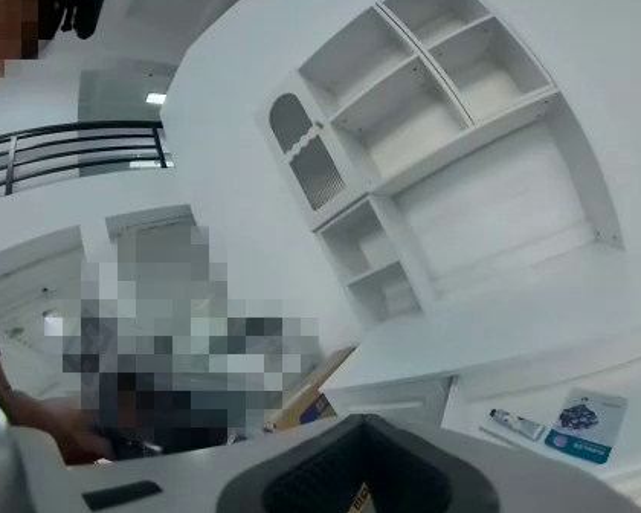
Could you estimate how far the point at column 570, row 283 is from the camera?
[A] 0.158 metres
[B] 0.624 metres
[C] 0.250 metres
[D] 0.395 metres
Answer: [D]
The point at column 244, row 130 and the point at column 426, row 197: which is further from the camera?
[A] the point at column 244, row 130
[B] the point at column 426, row 197
Answer: [A]
What's the camera's distance to the point at column 301, row 208?
[A] 0.994 metres
[B] 0.563 metres
[C] 1.755 metres
Answer: [A]
How far off is the point at column 316, row 327 from whoever took this picture?
[A] 4.141 metres
[B] 1.466 metres
[C] 2.464 metres
Answer: [B]
How distant is the point at column 301, row 208 from the point at column 425, row 358?
[A] 0.359 metres
[B] 0.754 metres
[C] 0.171 metres
Answer: [B]
